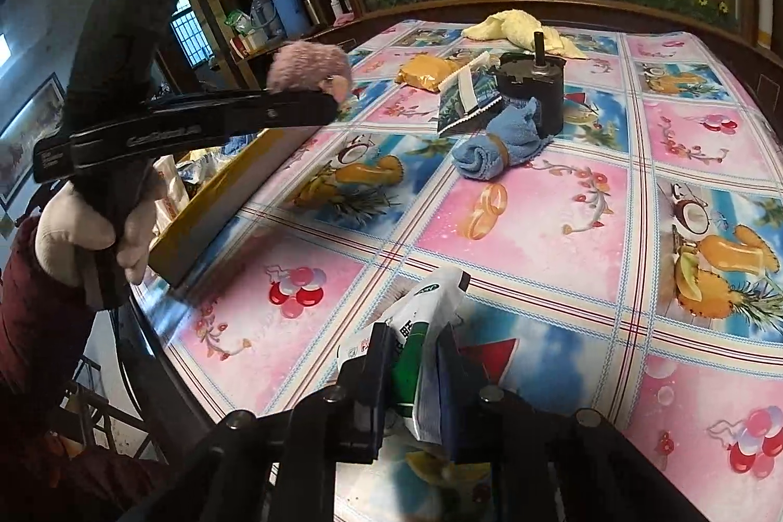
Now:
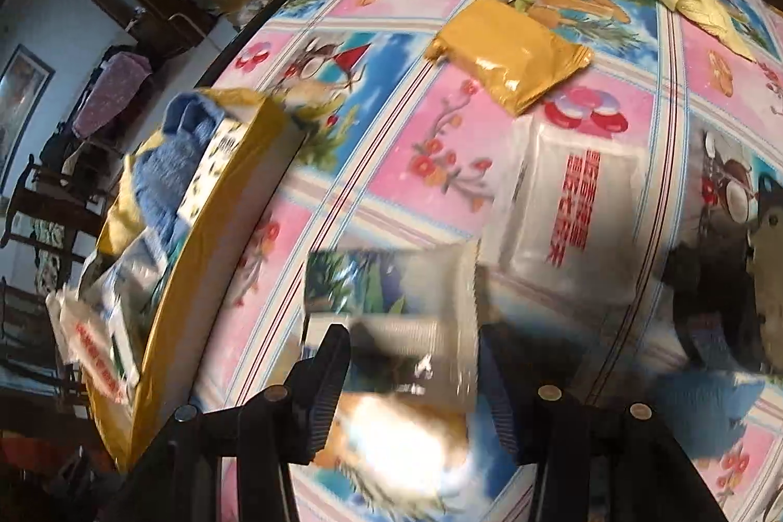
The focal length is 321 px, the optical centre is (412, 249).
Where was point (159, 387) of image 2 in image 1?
[224, 189]
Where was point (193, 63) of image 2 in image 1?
hidden
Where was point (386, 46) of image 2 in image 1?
[378, 84]
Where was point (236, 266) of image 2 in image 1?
[289, 157]
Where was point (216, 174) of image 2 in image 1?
hidden
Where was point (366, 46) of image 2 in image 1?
[368, 85]
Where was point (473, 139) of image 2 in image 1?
[414, 102]
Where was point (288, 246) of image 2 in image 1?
[323, 143]
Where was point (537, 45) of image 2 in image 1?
[442, 67]
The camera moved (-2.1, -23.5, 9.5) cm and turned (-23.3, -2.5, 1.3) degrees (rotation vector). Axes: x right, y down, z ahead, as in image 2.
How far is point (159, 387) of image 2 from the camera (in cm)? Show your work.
In image 1: (224, 189)
Lens distortion: too large to triangulate
Estimated depth ≈ 13.1 cm
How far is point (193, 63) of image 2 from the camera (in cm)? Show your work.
In image 1: hidden, so can't triangulate
Estimated depth ≈ 208.5 cm
